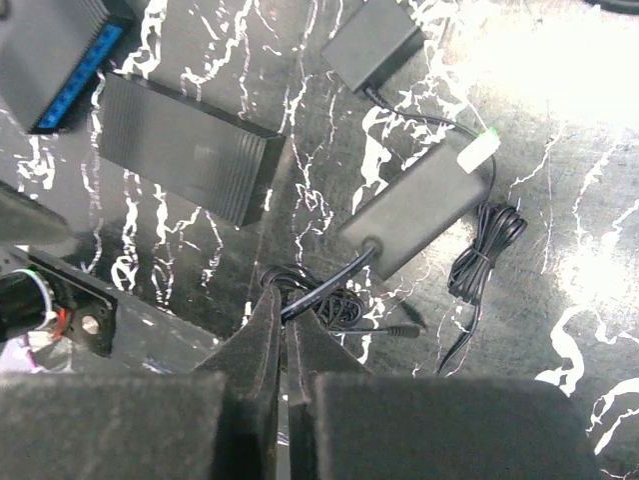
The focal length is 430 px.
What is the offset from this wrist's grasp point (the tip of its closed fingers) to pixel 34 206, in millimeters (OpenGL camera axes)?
(-115, 35, -43)

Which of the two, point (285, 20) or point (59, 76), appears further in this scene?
point (59, 76)

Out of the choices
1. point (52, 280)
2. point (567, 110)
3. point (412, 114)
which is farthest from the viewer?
point (52, 280)

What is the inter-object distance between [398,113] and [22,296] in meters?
0.379

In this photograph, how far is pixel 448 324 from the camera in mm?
296

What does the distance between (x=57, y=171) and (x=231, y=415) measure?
1.412 feet

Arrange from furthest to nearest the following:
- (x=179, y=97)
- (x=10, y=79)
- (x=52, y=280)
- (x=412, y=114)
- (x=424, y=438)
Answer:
(x=52, y=280) > (x=10, y=79) > (x=179, y=97) > (x=412, y=114) > (x=424, y=438)

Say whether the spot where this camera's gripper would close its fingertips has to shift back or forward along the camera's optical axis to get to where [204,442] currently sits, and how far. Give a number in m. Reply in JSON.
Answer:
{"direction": "back", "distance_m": 0.117}

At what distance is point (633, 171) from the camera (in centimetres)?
24.0

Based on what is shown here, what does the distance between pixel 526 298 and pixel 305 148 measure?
0.172m

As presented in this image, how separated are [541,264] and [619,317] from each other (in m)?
0.051

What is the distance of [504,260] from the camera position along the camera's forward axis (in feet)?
0.899

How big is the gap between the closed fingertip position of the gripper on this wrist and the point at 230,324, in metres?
0.228

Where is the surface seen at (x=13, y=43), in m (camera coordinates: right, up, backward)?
(-0.251, 0.161, -0.336)

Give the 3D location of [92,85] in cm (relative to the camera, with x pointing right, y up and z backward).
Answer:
(-19.1, 13.0, -35.1)

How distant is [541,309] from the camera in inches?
10.76

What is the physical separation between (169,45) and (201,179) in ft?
0.350

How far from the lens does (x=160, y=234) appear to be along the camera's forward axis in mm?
365

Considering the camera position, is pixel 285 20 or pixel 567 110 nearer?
pixel 567 110

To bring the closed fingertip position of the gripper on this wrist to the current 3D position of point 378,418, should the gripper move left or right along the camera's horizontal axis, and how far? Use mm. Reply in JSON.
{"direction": "right", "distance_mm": 22}

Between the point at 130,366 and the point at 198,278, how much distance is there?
139mm

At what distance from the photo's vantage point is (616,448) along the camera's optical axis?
27.9 cm

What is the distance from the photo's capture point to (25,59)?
13.19 inches

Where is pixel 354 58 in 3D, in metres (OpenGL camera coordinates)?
(0.020, 0.103, -0.248)

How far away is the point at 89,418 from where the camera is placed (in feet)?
0.100

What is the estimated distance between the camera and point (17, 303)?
0.387m

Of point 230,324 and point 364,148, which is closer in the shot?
point 364,148
